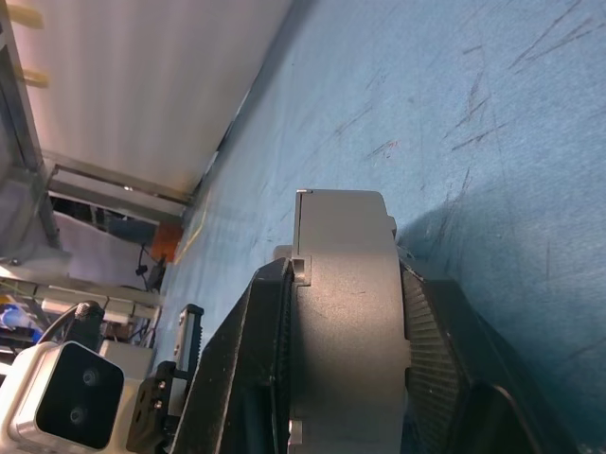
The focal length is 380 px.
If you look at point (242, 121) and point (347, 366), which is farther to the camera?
point (242, 121)

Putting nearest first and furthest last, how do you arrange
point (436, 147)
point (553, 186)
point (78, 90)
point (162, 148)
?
point (553, 186) < point (436, 147) < point (78, 90) < point (162, 148)

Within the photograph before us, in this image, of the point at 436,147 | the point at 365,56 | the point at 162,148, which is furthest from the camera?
the point at 162,148

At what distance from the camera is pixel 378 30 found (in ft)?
0.769

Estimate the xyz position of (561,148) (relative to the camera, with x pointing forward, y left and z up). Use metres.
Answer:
(0.102, -0.072, 0.022)

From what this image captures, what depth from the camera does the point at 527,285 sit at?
0.328ft

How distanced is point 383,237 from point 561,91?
0.071 meters

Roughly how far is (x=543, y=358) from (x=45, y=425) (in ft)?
0.598

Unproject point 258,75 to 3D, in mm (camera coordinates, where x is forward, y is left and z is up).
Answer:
(622, 68, 257)

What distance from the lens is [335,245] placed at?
0.091 metres

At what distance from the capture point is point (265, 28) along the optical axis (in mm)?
575

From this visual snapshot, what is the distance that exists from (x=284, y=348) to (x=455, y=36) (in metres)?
0.156

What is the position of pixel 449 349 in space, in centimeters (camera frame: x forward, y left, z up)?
(6.4, -2.5, -2.1)

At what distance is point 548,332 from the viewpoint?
0.301 ft

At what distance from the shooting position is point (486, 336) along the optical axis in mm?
66

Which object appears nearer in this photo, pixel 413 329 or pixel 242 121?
pixel 413 329

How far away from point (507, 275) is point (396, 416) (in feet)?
0.182

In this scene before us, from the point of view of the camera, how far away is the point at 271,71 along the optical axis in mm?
530

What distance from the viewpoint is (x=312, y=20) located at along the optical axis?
0.392 metres

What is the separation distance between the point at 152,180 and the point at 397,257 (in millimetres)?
939

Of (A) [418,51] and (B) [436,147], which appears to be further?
(A) [418,51]

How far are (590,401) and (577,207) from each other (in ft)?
0.150

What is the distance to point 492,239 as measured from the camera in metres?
0.115
